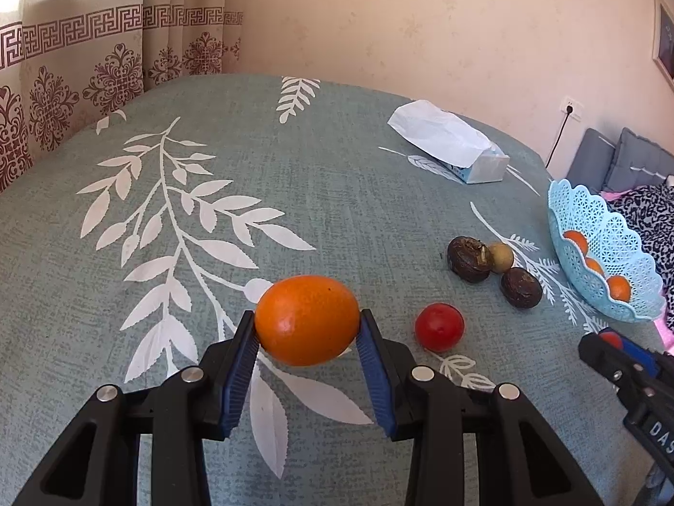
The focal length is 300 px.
In the camera's view, which way would the red tomato seen at [439, 325] need to slide to line up with the orange fruit seen at [306, 318]: left or right? Left.
Does the right side of the frame lie nearer to the small tan fruit seen at [501, 251] than the left side does? Yes.
With +z pointing forward from the camera, does the orange fruit seen at [306, 318] have the greater z coordinate compared with the red tomato seen at [439, 325]? No.
Which half of the photo could you skip when looking for the small tan fruit seen at [501, 251], right or left? Left.
If the wrist camera were aimed at the red tomato seen at [439, 325], which way should it pan to aim at the orange fruit seen at [306, 318], left or right? Left.
